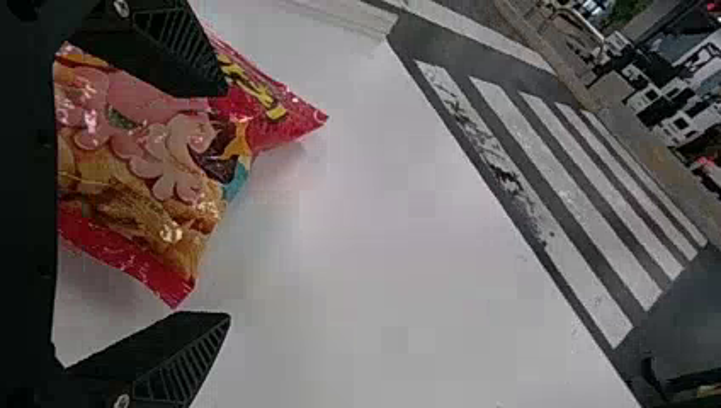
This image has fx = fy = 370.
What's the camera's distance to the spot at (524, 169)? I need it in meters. about 2.707 m
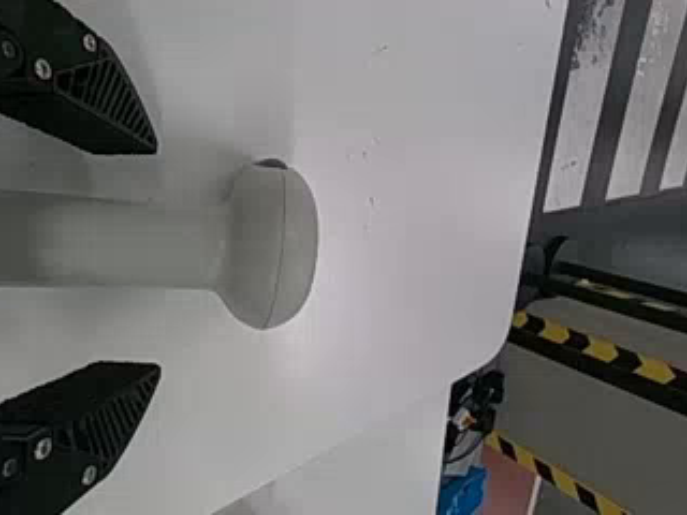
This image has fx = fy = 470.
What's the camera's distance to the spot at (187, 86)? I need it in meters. about 0.201 m
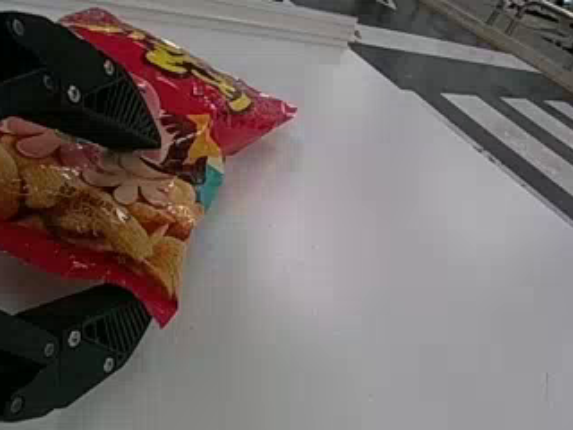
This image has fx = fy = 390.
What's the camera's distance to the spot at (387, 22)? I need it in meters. about 4.497 m
